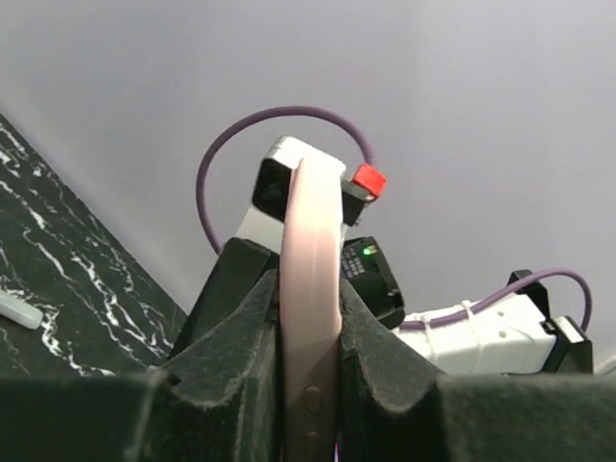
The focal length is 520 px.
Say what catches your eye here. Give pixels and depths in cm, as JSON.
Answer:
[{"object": "pink phone case", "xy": [312, 245], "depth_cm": 10.9}]

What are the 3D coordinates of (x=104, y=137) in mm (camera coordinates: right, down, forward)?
(-314, -144, 797)

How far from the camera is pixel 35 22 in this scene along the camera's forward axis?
77.5 centimetres

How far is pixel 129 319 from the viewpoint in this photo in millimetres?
679

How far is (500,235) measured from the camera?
29.52 inches

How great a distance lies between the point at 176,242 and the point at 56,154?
0.23m

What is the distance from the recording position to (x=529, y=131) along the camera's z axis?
709mm

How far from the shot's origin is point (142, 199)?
2.664 ft

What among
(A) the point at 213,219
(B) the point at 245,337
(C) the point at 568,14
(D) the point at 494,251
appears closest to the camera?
(B) the point at 245,337

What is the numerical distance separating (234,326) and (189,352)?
0.01 meters

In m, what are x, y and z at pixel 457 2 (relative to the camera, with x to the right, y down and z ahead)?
(0.201, -0.306, 0.683)

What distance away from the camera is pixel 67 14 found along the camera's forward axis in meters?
0.77

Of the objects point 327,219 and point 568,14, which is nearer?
point 327,219

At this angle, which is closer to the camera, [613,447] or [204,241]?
[613,447]

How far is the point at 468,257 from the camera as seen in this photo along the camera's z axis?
2.508 feet

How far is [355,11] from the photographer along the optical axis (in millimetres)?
714

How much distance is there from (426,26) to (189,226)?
1.496 feet

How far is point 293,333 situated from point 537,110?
2.308 ft
